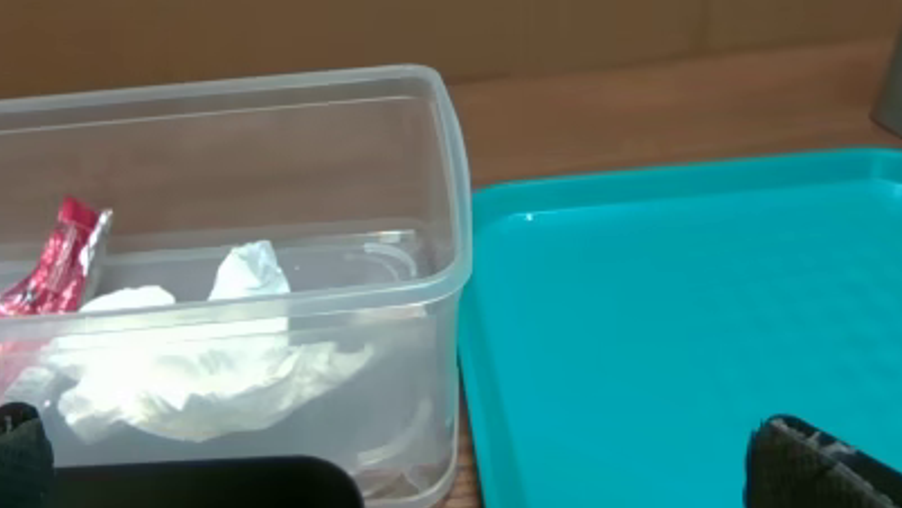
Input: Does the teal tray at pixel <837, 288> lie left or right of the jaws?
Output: right
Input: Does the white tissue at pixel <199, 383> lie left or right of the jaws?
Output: left
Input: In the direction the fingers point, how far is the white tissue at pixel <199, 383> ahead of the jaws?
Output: 11.9 cm
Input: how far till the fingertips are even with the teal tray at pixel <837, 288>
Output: 22.9 cm
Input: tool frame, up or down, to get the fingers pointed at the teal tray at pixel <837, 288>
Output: down
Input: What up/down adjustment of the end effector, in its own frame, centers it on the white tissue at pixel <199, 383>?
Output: down by 9.4 cm
